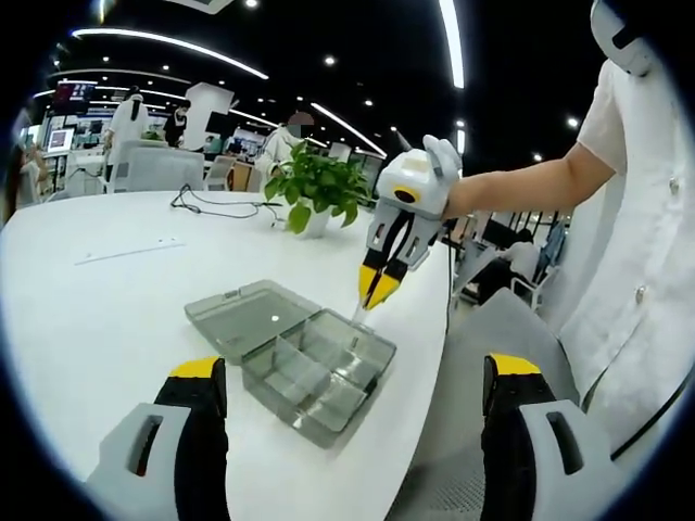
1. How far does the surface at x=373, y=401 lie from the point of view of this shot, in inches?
9.3 inches
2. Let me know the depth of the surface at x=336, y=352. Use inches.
11.9 inches
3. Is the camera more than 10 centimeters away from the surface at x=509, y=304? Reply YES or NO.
YES
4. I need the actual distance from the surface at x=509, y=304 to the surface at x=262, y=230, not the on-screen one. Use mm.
684 millimeters
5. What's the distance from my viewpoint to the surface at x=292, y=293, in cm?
34.8 centimeters
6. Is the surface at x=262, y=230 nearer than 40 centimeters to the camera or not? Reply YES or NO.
NO
